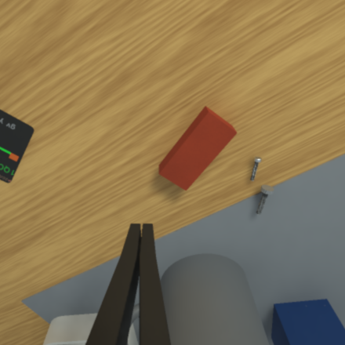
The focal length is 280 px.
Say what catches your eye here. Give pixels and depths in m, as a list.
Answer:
- bolt [255,166]: 0.213 m
- mug [210,315]: 0.202 m
- tray [73,334]: 0.271 m
- block [196,148]: 0.193 m

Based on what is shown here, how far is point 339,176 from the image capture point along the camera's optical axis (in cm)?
22.2

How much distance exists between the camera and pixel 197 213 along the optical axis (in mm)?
236

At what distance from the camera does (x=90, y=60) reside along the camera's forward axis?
177mm

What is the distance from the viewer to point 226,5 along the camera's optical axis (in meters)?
0.167

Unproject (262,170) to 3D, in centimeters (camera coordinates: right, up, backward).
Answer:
(6.8, 0.1, -21.9)

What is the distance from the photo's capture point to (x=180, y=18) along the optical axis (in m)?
0.169

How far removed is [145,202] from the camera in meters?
0.229

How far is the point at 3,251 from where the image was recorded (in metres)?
0.248

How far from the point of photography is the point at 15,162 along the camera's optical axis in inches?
8.12
